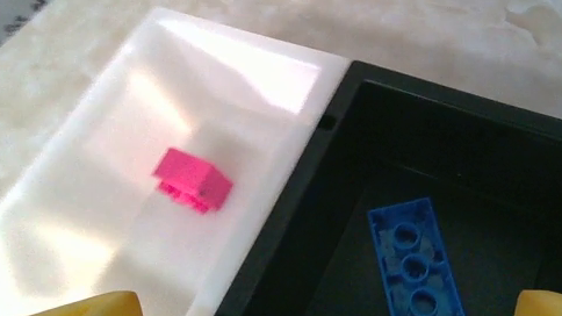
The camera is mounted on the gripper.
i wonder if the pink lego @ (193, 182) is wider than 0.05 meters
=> no
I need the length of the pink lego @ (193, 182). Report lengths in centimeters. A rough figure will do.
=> 4
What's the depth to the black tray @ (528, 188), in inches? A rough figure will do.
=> 8
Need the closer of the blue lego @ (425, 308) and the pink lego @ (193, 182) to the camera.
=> blue lego
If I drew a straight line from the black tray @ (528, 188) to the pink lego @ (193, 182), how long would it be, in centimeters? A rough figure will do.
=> 17
